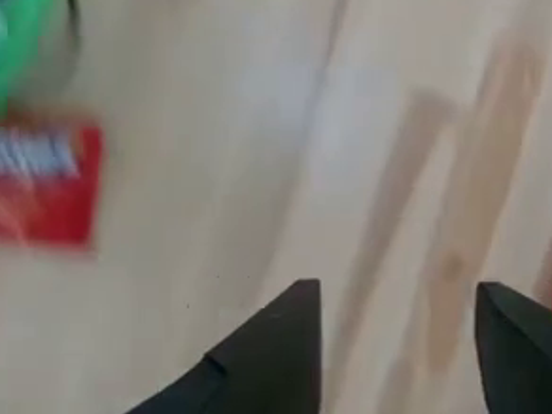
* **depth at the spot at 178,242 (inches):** 14
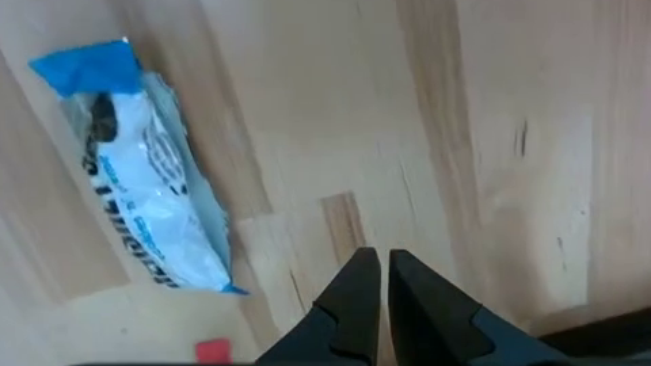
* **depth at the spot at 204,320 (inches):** 7
